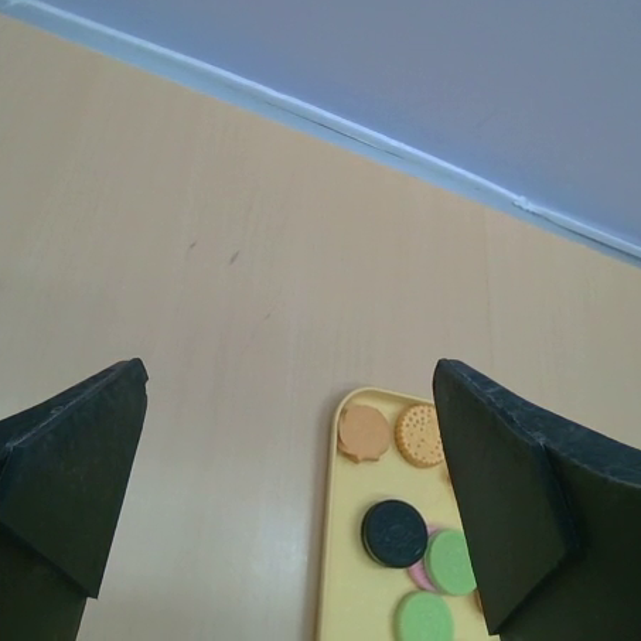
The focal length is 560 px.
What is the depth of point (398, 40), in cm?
48.1
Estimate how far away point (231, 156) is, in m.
0.483
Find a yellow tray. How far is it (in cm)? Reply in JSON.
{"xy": [333, 556], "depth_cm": 37.7}
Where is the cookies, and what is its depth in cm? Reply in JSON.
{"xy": [395, 531], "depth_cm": 38.7}
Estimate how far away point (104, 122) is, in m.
0.447
